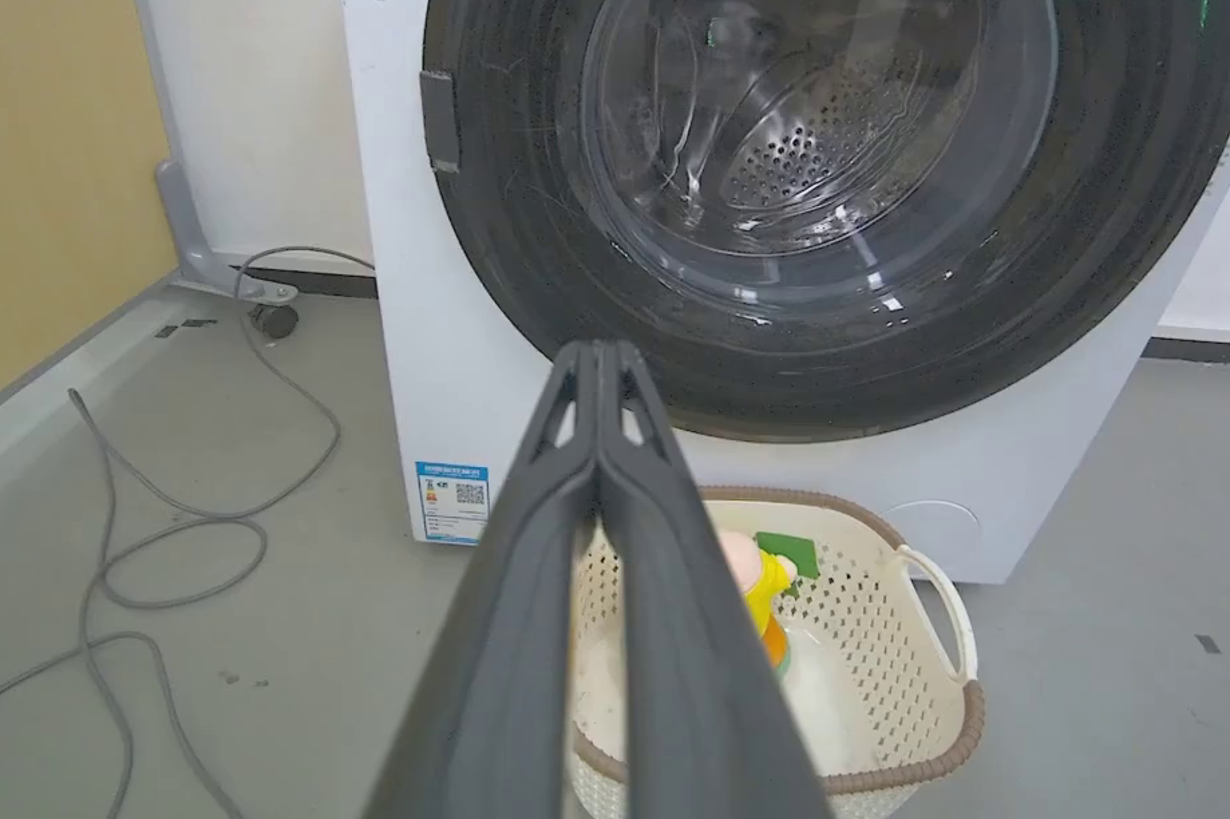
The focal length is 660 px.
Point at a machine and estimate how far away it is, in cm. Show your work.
Location: (811, 113)
Endpoints: (370, 219), (1210, 219)
Span in pixels = 1210 - 370 = 840 px
Physical span ≈ 59.4 cm
Depth = focal length * physical span / span in pixels = 660 * 59.4 / 840 = 46.7 cm
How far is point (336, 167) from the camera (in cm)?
102.5
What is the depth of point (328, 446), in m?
0.825
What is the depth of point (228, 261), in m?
1.110
